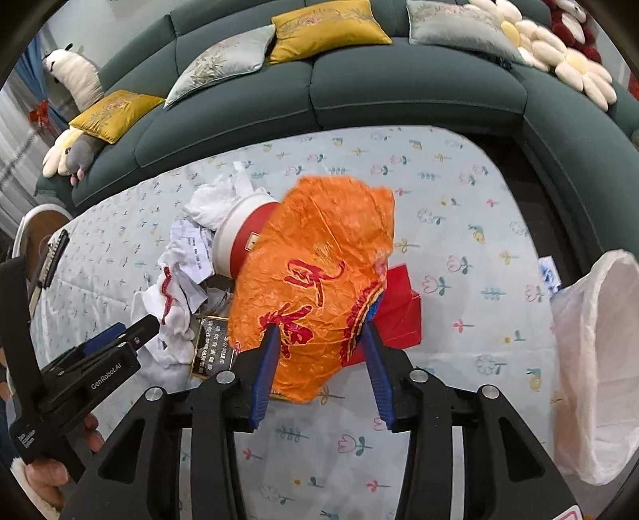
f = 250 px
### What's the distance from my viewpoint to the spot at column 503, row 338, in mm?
147 mm

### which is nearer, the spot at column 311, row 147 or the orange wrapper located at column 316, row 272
The orange wrapper located at column 316, row 272

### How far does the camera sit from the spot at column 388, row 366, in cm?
8.5 cm

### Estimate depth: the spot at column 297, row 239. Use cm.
15.3 cm

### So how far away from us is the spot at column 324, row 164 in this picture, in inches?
10.5 in

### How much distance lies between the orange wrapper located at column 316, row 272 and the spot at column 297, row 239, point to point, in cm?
2.9 cm

